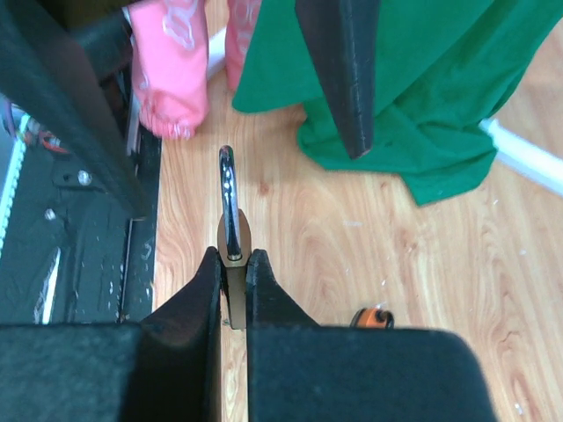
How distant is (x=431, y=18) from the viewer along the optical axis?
1.100ft

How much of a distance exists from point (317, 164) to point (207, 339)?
39.4cm

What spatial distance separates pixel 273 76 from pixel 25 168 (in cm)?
28.2

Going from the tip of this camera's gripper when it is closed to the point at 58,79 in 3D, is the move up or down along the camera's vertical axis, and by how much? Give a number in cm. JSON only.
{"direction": "up", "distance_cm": 5.5}

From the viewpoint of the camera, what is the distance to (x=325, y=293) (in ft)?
1.28

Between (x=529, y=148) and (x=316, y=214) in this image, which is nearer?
(x=316, y=214)

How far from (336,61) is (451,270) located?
364mm

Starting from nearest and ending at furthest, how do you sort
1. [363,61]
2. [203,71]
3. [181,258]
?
1. [363,61]
2. [203,71]
3. [181,258]

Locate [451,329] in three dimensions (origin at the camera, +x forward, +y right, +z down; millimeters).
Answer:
(398, 173, 121)

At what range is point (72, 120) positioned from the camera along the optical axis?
0.10 meters

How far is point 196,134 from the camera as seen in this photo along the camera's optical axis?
0.44 meters

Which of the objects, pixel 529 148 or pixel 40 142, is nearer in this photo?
pixel 40 142

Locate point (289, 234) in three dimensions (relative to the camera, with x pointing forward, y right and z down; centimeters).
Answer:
(40.8, 0.8, 2.5)

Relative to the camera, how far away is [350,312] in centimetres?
38.6

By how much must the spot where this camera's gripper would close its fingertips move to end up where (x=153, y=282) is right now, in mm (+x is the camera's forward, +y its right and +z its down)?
(219, -111, 52)

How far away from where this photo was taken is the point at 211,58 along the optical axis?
460 millimetres

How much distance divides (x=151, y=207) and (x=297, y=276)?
0.17 metres

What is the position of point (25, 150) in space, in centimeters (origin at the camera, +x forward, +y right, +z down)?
(38.9, -27.8, -6.5)

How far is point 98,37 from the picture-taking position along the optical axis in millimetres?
300

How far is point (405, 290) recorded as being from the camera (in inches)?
15.95

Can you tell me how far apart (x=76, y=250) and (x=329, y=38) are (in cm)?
34.0

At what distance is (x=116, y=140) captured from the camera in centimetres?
13.0

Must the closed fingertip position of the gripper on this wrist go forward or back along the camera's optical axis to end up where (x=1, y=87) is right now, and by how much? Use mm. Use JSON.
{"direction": "back", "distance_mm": 57}

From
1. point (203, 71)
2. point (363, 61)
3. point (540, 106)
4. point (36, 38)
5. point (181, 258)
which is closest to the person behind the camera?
point (36, 38)

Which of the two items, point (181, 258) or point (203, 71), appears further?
point (181, 258)

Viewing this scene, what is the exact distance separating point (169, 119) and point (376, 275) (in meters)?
0.27

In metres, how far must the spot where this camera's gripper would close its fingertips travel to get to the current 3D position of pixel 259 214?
0.26
